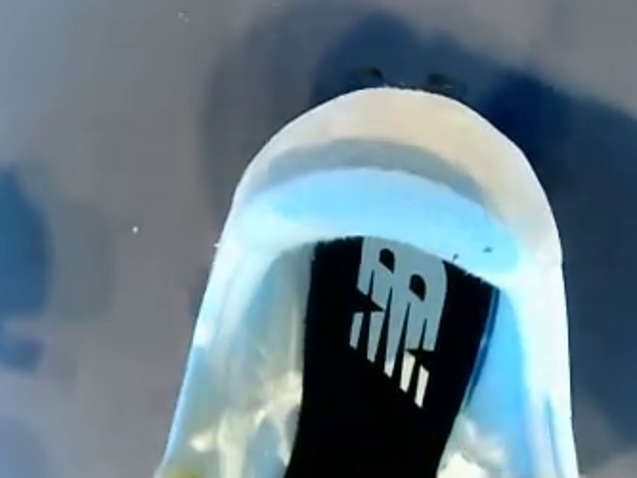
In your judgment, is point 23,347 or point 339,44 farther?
point 23,347

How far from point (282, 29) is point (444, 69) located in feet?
0.237

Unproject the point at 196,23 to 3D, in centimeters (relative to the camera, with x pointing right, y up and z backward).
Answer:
(-6.0, 10.8, -17.1)

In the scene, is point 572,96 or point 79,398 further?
point 79,398

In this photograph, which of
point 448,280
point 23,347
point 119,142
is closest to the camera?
point 448,280

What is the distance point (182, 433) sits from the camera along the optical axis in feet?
0.311

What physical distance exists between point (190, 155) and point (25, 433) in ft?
0.777

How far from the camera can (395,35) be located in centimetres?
15.8

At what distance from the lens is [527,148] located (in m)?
0.153

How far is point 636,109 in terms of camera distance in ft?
0.463

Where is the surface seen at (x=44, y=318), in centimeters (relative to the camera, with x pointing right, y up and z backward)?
(-16.6, -3.6, -20.0)

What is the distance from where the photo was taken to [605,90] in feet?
0.472

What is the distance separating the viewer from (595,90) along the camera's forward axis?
14.5 centimetres

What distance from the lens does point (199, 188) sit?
17.7 centimetres

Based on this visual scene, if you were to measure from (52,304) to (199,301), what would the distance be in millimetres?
102

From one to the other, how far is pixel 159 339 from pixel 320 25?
0.165 meters

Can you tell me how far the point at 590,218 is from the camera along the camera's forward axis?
0.150 meters

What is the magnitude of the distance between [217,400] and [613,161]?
0.184 m

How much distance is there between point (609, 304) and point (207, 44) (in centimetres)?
22.1

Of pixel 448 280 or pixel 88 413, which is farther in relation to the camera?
pixel 88 413

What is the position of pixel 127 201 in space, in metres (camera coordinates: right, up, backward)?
(-0.093, 0.022, -0.184)

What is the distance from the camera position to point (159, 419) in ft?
0.633

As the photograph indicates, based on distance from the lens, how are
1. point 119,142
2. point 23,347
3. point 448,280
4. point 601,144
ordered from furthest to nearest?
1. point 23,347
2. point 119,142
3. point 601,144
4. point 448,280
